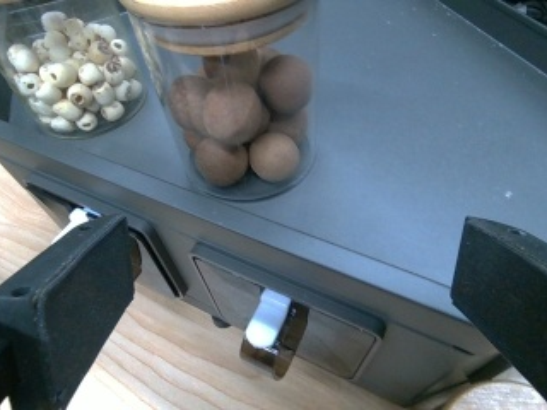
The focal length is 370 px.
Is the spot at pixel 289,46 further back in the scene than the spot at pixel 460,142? no
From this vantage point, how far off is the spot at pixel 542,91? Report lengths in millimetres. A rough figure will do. 196 mm
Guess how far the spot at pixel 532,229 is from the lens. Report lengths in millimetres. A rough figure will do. 145 mm
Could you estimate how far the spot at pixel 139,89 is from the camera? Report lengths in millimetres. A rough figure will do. 200 mm
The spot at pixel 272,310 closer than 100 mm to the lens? no
